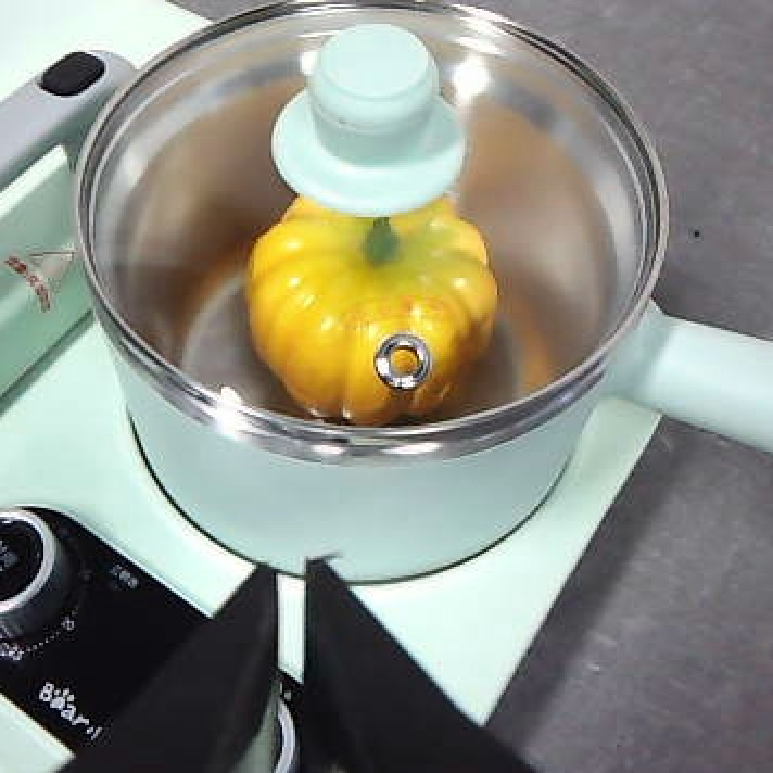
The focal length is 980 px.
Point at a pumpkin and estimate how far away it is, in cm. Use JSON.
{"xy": [339, 283], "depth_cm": 29.6}
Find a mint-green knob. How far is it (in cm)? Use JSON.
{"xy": [368, 142], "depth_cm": 23.5}
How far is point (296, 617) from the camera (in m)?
0.292
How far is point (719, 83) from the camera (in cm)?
50.0
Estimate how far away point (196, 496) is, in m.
0.286
